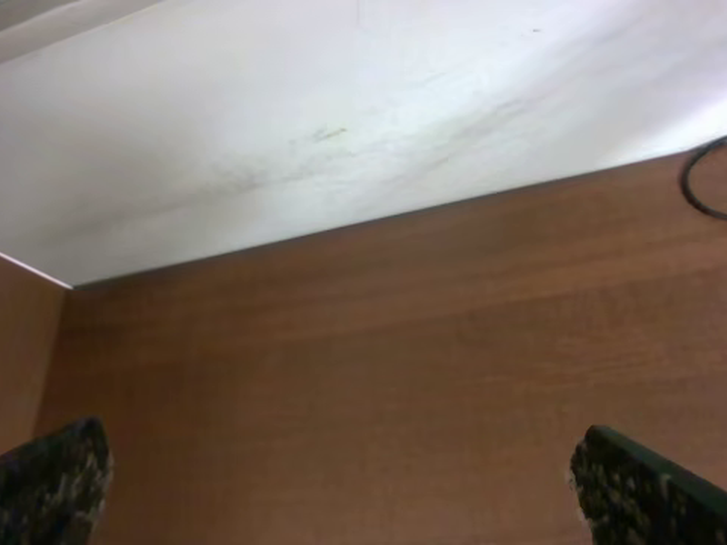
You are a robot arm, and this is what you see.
The distance separating the surface at (x=499, y=35) and the surface at (x=656, y=432) is roughly three hundred ninety-five millimetres.
Of the surface at (x=55, y=65) and the surface at (x=312, y=489), the one in front from the camera's view is the surface at (x=55, y=65).
In the comparison between the surface at (x=499, y=35) and the surface at (x=276, y=179), the closer to the camera is the surface at (x=499, y=35).
From where the picture was taken, the surface at (x=379, y=471) is about five hundred twenty-nine millimetres away.
The direct distance between the surface at (x=6, y=93) and the surface at (x=312, y=489) works out to five hundred three millimetres.
The surface at (x=6, y=93) has a depth from the camera of four hundred fifty-one millimetres.
The surface at (x=656, y=432) is at a depth of four hundred sixty-eight millimetres.
